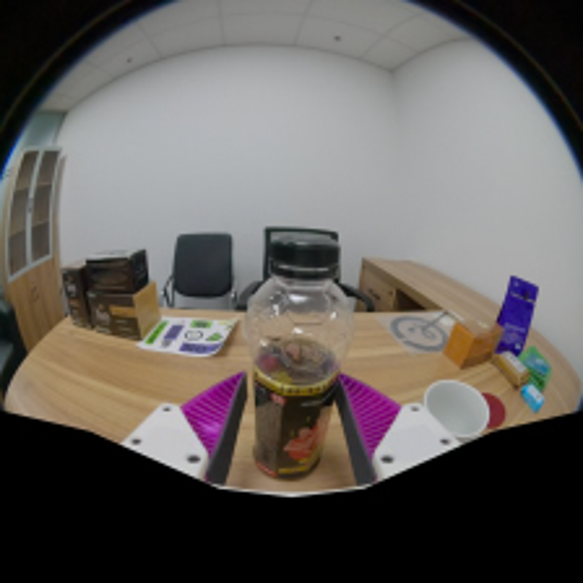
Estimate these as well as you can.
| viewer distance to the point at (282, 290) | 11 cm |
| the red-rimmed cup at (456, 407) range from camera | 19 cm |
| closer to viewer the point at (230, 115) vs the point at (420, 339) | the point at (420, 339) |
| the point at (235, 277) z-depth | 160 cm |
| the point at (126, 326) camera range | 36 cm |
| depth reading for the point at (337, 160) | 142 cm |
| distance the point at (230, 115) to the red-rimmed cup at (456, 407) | 183 cm |
